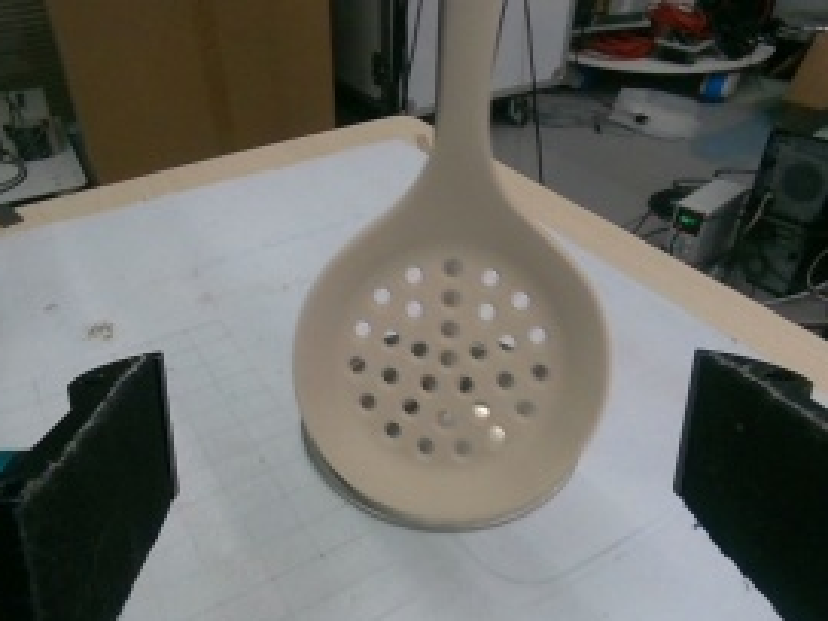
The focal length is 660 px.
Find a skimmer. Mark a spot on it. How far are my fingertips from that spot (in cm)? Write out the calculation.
Where the fingertips would meet: at (408, 403), depth ≈ 11.2 cm
Skimmer: at (452, 382), depth ≈ 26.8 cm
Ahead = object depth - fingertip depth = 26.8 - 11.2 = 15.6 cm
Right of the fingertips ≈ 3.0 cm
Down from the fingertips ≈ 0.1 cm
Distance = √(ahead² + right² + down²) = √(15.6² + 3.0² + 0.1²) = 15.9 cm
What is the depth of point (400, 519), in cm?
30.7
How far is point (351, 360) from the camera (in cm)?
27.2
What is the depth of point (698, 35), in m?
2.525
